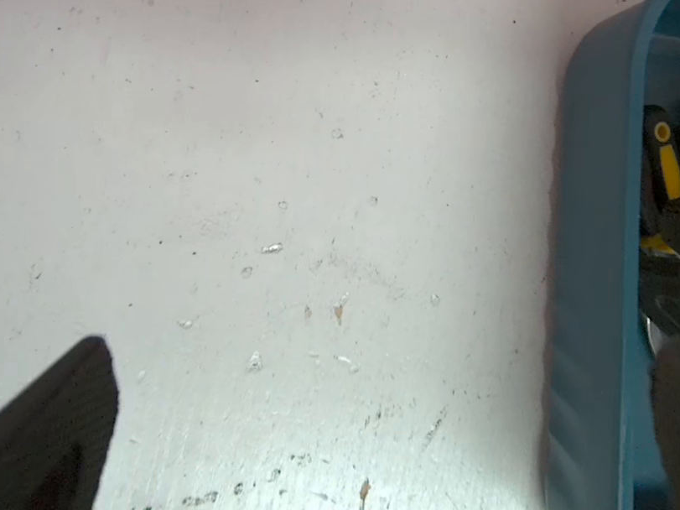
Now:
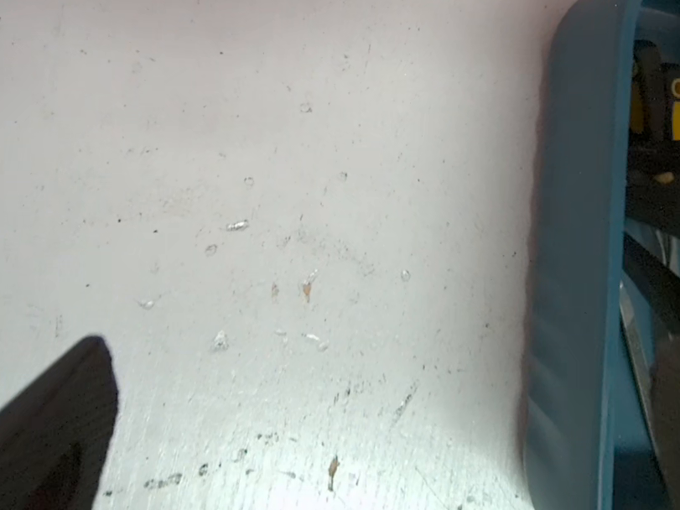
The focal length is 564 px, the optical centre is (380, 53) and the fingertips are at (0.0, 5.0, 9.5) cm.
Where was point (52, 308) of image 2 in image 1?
[97, 326]
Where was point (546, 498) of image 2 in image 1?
out of view
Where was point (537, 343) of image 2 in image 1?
[556, 377]
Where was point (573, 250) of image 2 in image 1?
[590, 286]
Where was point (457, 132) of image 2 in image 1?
[484, 157]
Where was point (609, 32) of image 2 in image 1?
[623, 58]
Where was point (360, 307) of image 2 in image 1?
[391, 330]
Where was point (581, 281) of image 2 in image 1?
[599, 318]
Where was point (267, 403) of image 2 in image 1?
[300, 424]
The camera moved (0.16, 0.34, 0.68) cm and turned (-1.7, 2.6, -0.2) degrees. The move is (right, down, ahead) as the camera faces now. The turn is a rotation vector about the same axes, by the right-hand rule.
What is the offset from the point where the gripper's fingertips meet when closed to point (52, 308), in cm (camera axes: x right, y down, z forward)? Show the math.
In image 1: (97, 326)
Lens distortion: small, but non-square pixels can throw off triangulation
Estimated depth ≈ 18.5 cm
Right of the camera ≈ -10.8 cm
Down from the camera ≈ 7.9 cm
From the fingertips = (right, down, depth) - fingertips = (-10.8, 7.9, 18.5) - (0.0, 5.0, 9.5) = (-10.8, 2.9, 9.0) cm
Would closing now pinch that exact spot? no
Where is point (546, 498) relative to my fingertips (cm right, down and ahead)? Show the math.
In image 1: out of view, so can't triangulate
Estimated depth ≈ 20.0 cm
Right of the camera ≈ 5.9 cm
Down from the camera ≈ 14.8 cm
From the fingertips = (right, down, depth) - fingertips = (5.9, 14.8, 20.0) - (0.0, 5.0, 9.5) = (5.9, 9.8, 10.5) cm
Would closing now pinch that exact spot? no
